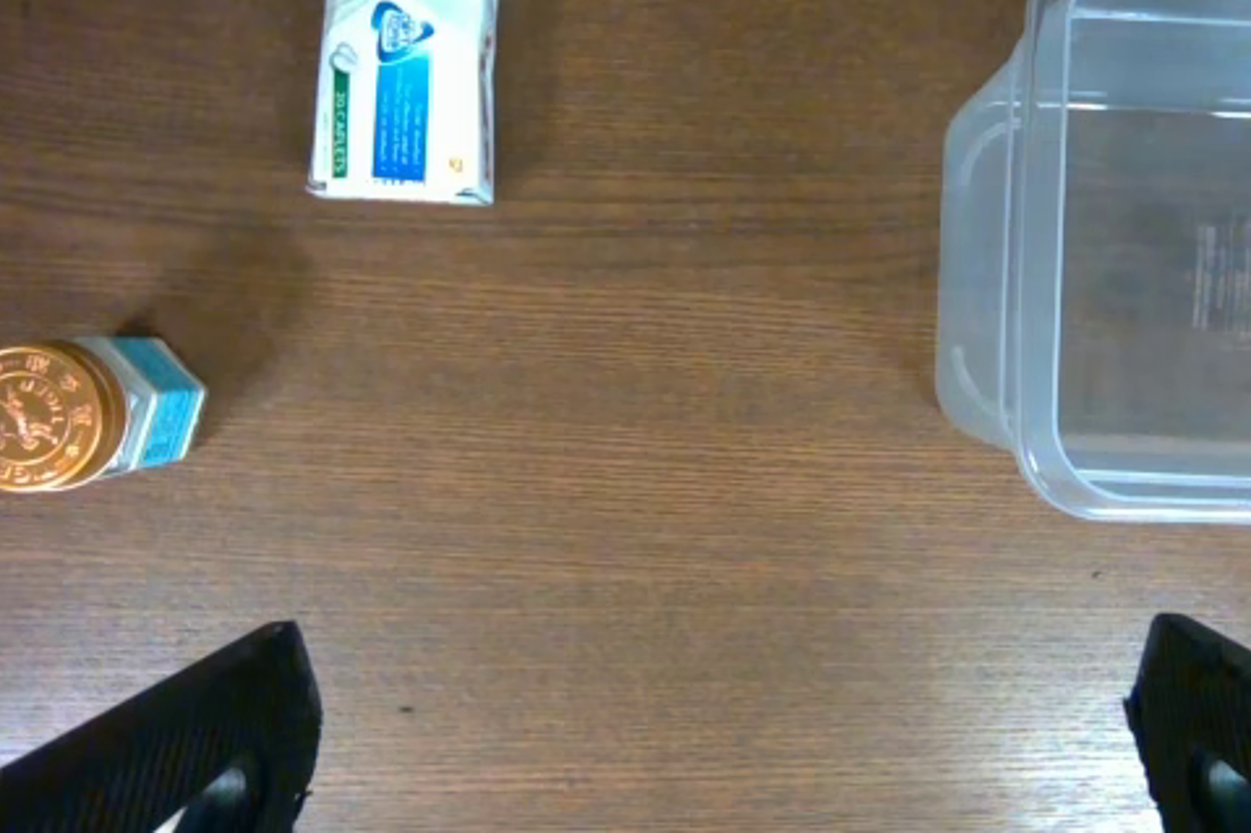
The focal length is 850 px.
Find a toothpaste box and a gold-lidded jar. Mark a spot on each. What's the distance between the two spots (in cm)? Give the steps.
Toothpaste box: at (403, 124), depth ≈ 24.0 cm
Gold-lidded jar: at (37, 411), depth ≈ 21.4 cm
Gap in the image plane ≈ 11.6 cm
Depth gap = 24.0 − 21.4 = 2.6 cm
Straight-line distance = √(gap in the image plane² + depth gap²) = √(11.6² + 2.6²) = 11.9 cm
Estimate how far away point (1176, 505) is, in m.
0.190
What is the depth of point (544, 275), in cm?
27.7
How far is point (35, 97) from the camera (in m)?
0.265
